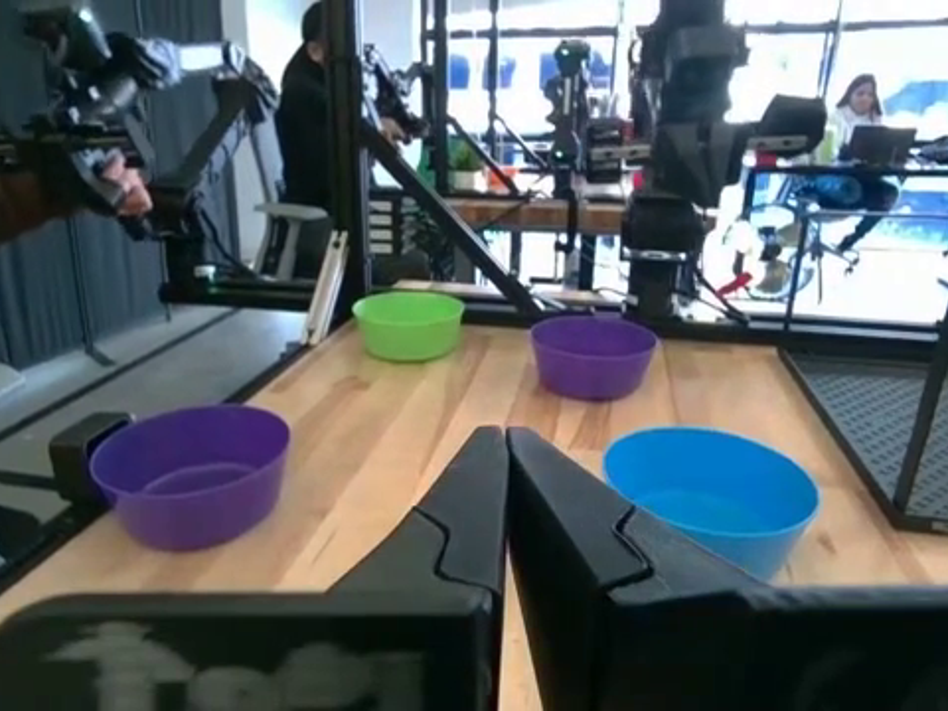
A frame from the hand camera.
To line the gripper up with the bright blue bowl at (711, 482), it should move 157 mm right and 173 mm down.
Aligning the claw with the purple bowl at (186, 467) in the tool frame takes 202 mm left and 178 mm down.
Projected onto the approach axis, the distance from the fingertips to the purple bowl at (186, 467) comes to 297 mm.
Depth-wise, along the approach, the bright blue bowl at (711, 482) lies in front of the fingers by 269 mm.
